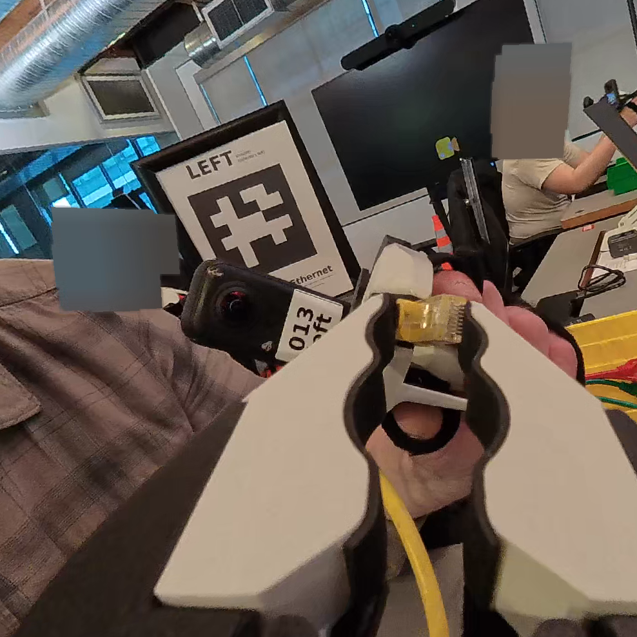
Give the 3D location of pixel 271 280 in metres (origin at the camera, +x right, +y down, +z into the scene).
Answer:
(-0.021, -0.019, 0.284)

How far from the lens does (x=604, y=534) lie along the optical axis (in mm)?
63

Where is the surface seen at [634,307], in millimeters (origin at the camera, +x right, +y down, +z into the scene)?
(602, -21, 891)

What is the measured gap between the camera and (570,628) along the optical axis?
53 mm

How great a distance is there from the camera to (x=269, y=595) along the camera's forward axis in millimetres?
64

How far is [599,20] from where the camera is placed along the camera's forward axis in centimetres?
414.4

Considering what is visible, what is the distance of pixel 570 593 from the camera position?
57mm

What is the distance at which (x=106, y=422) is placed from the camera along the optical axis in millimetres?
428

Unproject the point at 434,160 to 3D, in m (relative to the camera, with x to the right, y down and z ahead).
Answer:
(0.908, -1.175, 3.878)

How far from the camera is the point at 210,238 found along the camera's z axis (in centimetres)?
88.4

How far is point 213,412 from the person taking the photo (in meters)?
0.493

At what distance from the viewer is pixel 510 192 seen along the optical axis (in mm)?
2256
